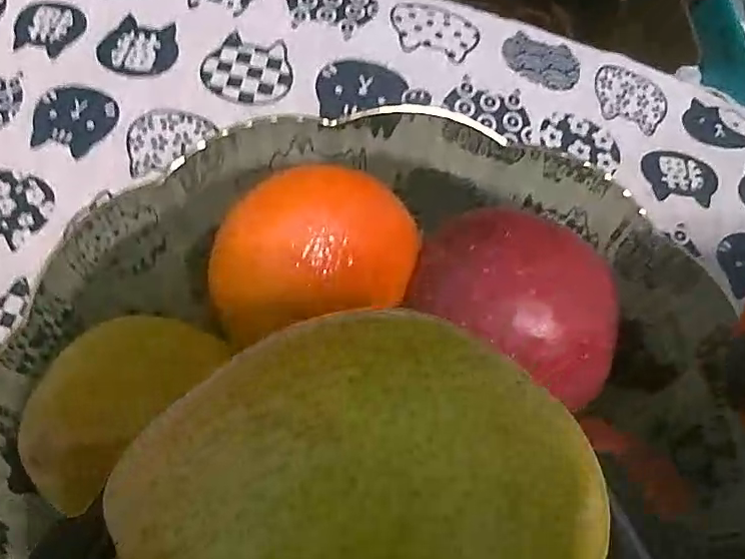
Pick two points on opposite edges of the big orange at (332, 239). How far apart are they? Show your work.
Real span ≈ 6.0 cm
Edge pixels: (208, 273), (412, 218)
Apparent span = sqrt((412 - 208)^2 + (273 - 218)^2) = 211 px
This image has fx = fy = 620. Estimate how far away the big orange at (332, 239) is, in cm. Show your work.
Distance from the camera = focal length * real span / apparent span = 620 * 6.0 / 211 = 17.6 cm
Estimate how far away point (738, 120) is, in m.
0.27
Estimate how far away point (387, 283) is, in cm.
16.7
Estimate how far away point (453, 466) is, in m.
0.08
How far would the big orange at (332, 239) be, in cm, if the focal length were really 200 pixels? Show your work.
Distance from the camera = focal length * real span / apparent span = 200 * 6.0 / 211 = 5.7 cm
